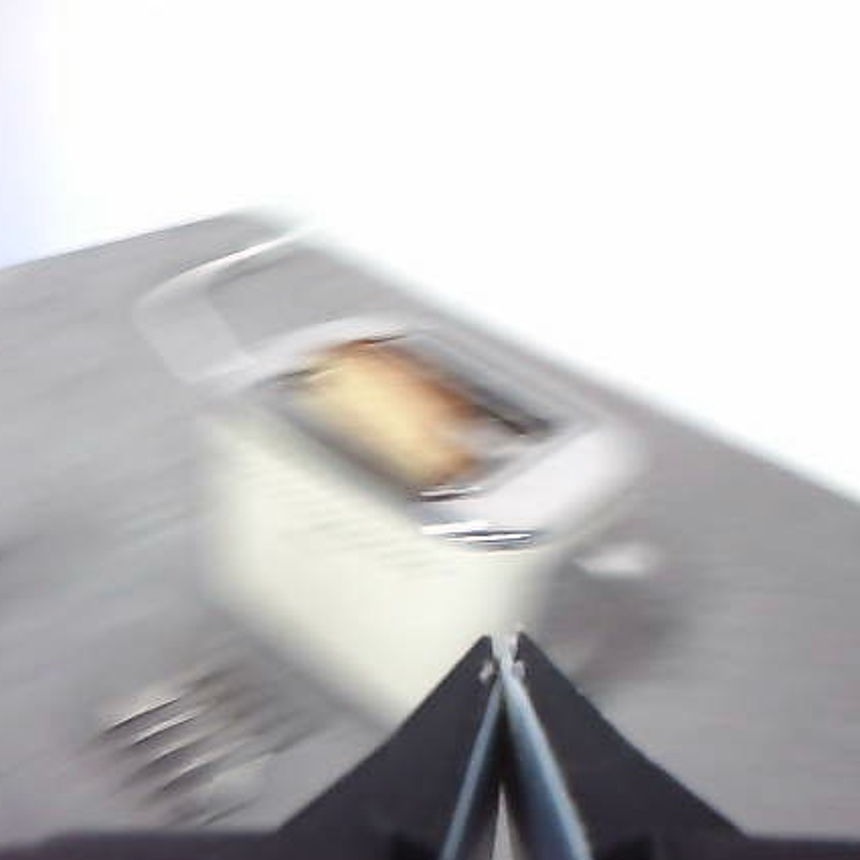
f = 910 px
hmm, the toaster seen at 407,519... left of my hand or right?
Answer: I'd say left.
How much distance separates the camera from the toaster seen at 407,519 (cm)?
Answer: The toaster seen at 407,519 sits about 48.4 cm away.
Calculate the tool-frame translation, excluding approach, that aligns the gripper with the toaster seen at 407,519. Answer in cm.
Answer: Move 5.1 cm left and 12.1 cm down.
